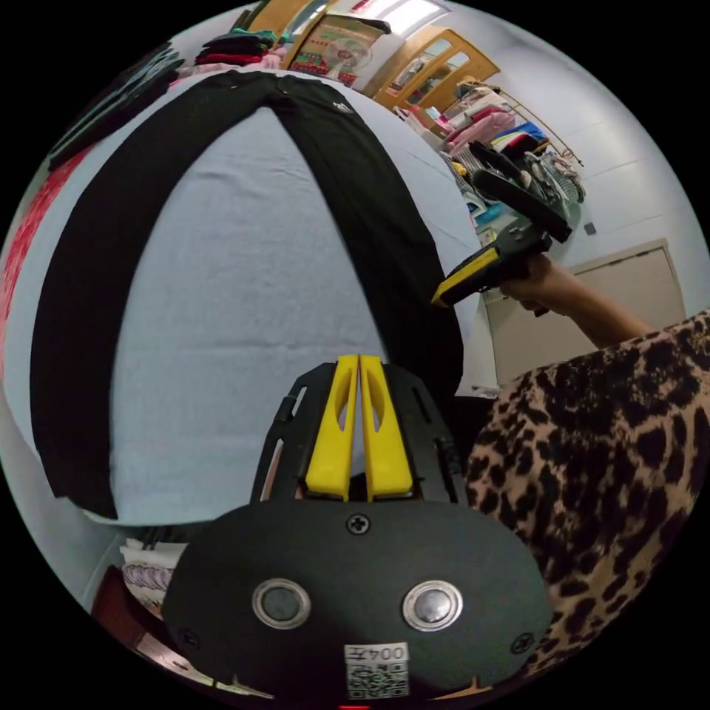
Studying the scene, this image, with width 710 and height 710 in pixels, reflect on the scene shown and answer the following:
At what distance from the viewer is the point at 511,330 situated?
157.4 cm

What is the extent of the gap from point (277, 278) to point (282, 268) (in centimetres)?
1.3

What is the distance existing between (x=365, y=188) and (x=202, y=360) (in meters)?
0.321

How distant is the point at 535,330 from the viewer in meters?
1.375

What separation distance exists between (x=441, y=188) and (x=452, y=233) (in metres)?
0.162

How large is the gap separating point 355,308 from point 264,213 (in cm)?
15.4

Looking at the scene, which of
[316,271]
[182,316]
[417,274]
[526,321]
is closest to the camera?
[182,316]

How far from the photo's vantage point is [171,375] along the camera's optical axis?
134 mm

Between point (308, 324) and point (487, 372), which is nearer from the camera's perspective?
point (308, 324)

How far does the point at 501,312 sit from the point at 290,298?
2.065 metres

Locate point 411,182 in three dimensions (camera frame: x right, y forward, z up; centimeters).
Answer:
(11.1, 32.4, 36.7)

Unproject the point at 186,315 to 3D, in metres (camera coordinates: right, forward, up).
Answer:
(-0.152, 0.145, 0.041)

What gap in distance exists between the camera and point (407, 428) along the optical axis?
0.078 meters

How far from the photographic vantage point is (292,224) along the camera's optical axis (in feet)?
0.658

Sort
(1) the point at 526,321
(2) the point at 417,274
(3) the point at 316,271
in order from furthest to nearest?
1. (1) the point at 526,321
2. (2) the point at 417,274
3. (3) the point at 316,271

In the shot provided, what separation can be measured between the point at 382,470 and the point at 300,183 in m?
0.321

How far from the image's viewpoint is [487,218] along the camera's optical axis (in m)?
1.105

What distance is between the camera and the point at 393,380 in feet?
0.336

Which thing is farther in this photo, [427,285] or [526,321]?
[526,321]

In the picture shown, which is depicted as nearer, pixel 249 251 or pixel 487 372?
pixel 249 251

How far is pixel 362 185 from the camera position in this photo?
0.255m

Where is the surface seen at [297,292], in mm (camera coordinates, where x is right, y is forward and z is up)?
(-60, 197, 69)

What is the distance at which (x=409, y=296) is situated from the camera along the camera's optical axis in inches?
10.49
